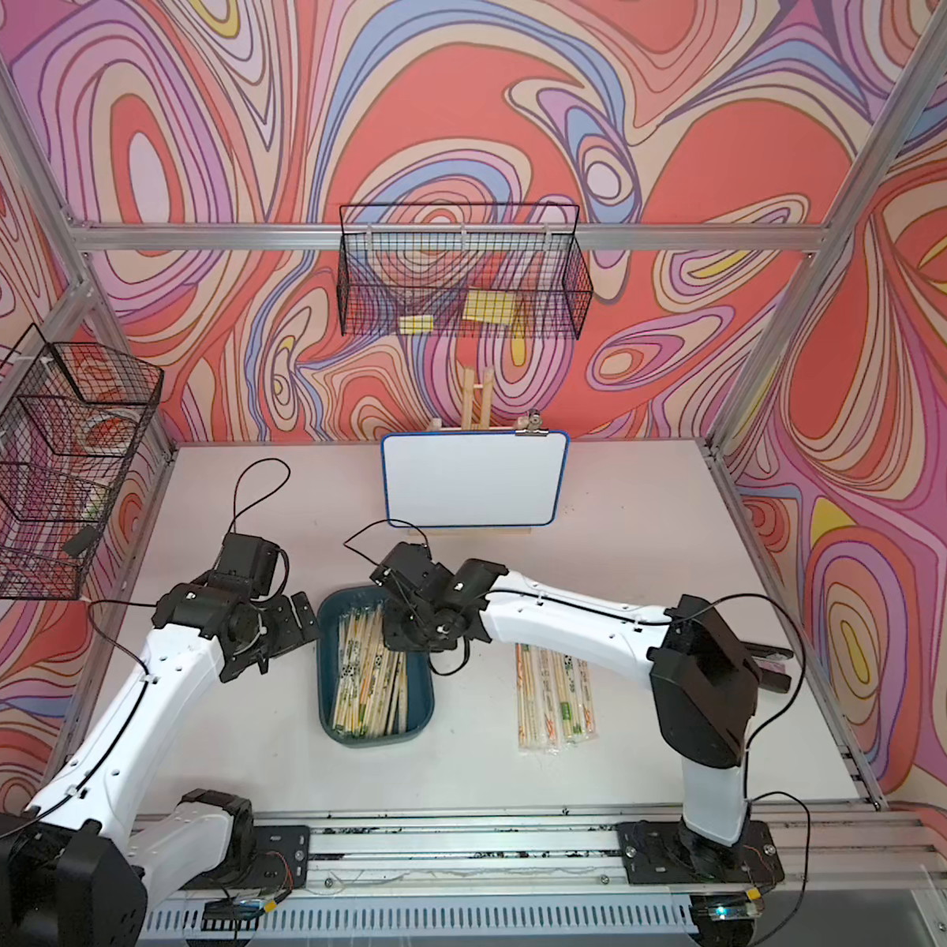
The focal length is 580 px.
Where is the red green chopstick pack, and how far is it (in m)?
(528, 664), 0.916 m
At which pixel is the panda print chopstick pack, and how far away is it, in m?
(575, 689), 0.893 m
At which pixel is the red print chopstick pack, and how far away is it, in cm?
(589, 720), 86.1 cm
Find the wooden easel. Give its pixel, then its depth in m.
(479, 421), 0.915 m
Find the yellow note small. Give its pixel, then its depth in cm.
(423, 324), 84.3 cm
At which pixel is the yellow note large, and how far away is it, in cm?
(480, 305), 91.1 cm
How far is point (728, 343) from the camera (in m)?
1.09
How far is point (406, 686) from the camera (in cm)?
89.1
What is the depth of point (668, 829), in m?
0.76
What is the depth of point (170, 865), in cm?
53.0
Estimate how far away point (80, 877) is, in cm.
37.7
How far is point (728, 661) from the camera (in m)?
0.50
